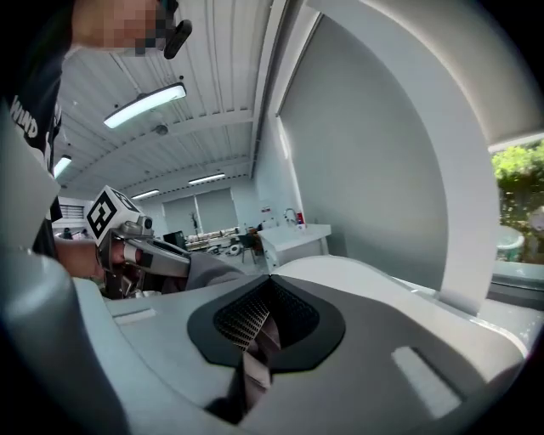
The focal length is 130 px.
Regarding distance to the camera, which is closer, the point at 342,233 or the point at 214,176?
the point at 342,233

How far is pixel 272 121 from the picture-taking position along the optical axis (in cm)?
179.0

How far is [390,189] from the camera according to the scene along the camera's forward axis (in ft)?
1.878

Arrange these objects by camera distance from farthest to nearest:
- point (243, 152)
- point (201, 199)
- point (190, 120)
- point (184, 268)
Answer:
point (201, 199) → point (243, 152) → point (190, 120) → point (184, 268)

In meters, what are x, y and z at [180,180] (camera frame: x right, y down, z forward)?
(-3.192, -1.124, 3.779)

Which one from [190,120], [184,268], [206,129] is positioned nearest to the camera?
[184,268]

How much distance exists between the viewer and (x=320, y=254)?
1.084 meters

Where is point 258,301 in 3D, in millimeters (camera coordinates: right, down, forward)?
(-11, 66, 84)

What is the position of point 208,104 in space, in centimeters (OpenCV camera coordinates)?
(-101.9, -172.3, 152.5)

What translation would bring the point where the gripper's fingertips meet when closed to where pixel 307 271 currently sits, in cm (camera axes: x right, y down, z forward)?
(23.0, 33.0, 67.5)

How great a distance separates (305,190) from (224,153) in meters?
2.834

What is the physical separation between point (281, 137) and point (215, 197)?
3316 millimetres

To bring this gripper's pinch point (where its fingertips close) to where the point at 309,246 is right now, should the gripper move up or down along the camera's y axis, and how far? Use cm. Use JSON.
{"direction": "down", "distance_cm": 23.1}

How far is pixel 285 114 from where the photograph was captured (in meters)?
1.567

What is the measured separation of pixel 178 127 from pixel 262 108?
4.947 ft

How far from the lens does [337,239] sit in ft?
3.807

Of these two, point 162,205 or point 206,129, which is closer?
point 206,129

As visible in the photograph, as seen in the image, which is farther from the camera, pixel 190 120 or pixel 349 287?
pixel 190 120

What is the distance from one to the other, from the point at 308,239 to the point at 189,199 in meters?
4.512

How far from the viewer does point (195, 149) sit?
103.89 inches

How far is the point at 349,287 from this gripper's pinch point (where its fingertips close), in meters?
0.818

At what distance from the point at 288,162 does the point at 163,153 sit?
9.563ft

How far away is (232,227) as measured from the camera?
175.87 inches

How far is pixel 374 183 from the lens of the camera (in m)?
0.671

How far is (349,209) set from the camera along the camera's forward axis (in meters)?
0.939

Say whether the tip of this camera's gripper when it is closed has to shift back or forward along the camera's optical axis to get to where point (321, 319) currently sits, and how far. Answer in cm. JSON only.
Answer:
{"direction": "back", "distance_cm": 5.6}

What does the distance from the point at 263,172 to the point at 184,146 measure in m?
1.998
